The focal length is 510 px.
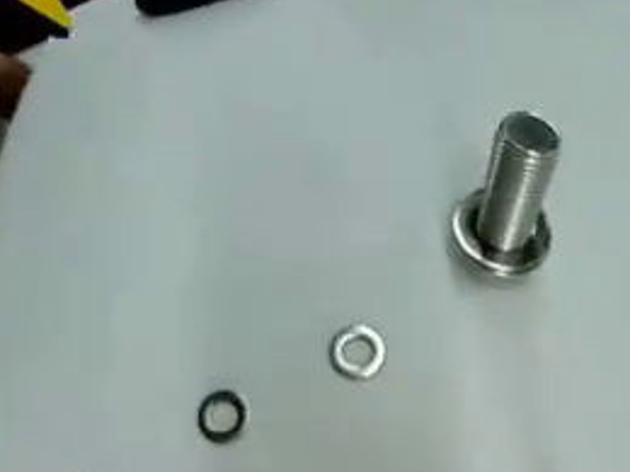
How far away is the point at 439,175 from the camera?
0.212 meters

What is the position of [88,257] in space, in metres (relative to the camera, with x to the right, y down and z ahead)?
(-0.103, 0.005, 0.220)

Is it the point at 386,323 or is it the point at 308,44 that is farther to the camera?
the point at 308,44

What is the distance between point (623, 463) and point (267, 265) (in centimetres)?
15.0

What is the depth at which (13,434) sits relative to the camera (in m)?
0.179

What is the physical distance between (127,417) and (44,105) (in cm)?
23.3

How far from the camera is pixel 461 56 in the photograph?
0.847ft

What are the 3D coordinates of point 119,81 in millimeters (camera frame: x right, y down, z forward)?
(-120, -103, 296)

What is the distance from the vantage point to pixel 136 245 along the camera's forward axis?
0.218m

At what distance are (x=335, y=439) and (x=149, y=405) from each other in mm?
71

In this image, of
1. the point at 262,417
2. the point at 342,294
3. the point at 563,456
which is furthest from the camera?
the point at 342,294

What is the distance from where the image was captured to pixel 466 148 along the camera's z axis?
219 millimetres

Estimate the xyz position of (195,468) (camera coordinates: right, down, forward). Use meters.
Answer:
(-0.043, 0.077, 0.159)

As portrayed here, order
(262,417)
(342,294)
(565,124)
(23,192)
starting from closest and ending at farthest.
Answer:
1. (262,417)
2. (342,294)
3. (565,124)
4. (23,192)

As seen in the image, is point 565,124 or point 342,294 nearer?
point 342,294

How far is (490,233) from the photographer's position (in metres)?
0.166

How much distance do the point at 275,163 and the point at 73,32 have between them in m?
0.256

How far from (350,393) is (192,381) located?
5.8 centimetres

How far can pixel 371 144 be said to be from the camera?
22.8 centimetres

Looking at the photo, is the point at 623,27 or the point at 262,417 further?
the point at 623,27

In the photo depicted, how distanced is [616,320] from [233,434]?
0.145 m

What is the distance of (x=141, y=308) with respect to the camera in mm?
199

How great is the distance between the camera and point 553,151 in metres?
0.130
